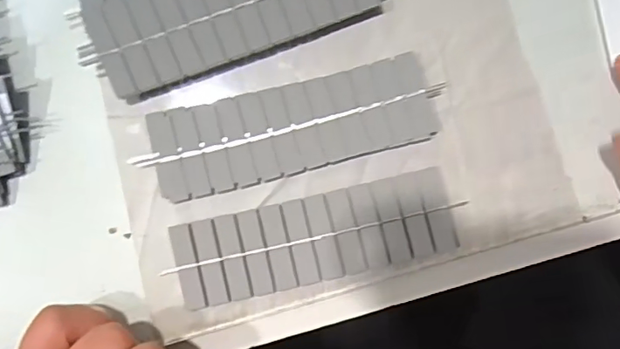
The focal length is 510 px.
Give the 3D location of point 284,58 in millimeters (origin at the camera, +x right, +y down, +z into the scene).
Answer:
(-12, -54, 240)

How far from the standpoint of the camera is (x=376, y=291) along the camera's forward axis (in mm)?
240

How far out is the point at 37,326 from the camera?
21.1 cm

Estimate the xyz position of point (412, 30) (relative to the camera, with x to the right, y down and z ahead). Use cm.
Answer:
(4.8, -6.8, 24.2)

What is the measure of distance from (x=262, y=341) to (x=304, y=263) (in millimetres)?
42

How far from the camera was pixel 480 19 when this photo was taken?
24.3 centimetres

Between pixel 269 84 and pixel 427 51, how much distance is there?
76 millimetres

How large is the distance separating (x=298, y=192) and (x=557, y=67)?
5.34 inches

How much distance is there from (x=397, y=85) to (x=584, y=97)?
89 millimetres

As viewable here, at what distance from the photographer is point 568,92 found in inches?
9.52

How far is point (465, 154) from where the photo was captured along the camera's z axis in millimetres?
241

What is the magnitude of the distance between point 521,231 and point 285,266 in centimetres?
11.2

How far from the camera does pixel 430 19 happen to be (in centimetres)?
24.2

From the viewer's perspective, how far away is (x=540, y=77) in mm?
242

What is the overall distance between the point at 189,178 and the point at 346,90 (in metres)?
0.08

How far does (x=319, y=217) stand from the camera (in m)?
0.24

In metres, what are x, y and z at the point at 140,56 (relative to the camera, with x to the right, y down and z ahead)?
(-0.075, -0.052, 0.227)

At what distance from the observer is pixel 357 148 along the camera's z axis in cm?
23.7
